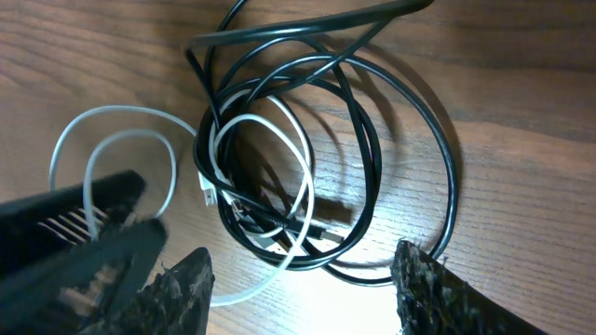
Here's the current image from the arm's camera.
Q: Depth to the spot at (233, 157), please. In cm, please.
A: 20.6
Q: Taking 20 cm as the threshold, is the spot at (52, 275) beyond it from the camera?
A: Nope
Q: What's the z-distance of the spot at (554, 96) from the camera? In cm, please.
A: 13.4
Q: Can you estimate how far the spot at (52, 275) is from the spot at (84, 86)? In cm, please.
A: 21.1
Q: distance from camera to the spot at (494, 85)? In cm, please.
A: 14.2
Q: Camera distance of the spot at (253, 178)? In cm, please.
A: 20.9
